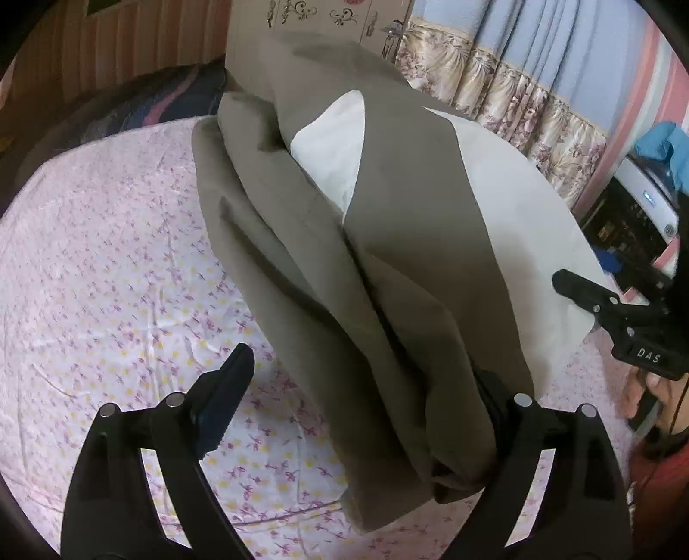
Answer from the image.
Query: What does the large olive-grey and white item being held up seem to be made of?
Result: Fabric
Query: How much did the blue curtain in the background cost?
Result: The photo can't show what the curtain cost, so I can't tell.
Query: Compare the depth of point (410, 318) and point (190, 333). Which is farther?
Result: point (190, 333)
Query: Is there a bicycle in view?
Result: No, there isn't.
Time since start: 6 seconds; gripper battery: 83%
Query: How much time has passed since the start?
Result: 6 seconds have passed since the start.
